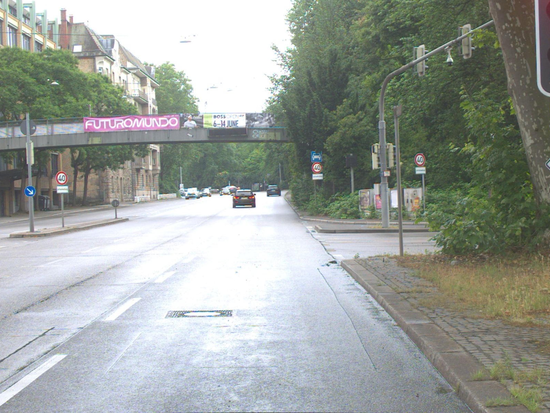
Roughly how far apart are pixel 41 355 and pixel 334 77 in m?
54.4

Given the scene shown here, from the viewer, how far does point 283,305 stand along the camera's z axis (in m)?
15.9

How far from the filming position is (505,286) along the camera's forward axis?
1639 centimetres

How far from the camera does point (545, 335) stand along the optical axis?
1112 centimetres

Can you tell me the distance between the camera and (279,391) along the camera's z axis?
900 centimetres

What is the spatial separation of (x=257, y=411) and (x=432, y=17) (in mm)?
58923

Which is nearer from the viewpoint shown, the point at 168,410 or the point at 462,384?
the point at 168,410

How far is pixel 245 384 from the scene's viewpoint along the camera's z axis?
9.40 metres

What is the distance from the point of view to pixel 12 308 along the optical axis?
1601 centimetres

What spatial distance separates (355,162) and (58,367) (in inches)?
2047

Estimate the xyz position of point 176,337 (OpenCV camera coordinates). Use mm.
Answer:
(-1044, 1382, 12529)

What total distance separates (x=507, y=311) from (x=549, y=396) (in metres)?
5.15

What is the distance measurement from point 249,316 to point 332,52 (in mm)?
56202

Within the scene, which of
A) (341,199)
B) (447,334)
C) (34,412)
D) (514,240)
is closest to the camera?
(34,412)

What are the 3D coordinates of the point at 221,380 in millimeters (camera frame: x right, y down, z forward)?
(-435, 1403, 9582)

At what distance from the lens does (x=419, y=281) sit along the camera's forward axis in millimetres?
17767

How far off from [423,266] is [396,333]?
8.51m

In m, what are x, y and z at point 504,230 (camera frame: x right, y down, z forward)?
(4.55, 0.47, 23.38)

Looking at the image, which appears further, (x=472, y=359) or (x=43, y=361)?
(x=43, y=361)

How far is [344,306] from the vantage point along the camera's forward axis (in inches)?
610

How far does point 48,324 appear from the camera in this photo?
541 inches

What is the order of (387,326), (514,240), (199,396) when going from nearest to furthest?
(199,396) < (387,326) < (514,240)

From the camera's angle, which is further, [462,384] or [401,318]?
[401,318]
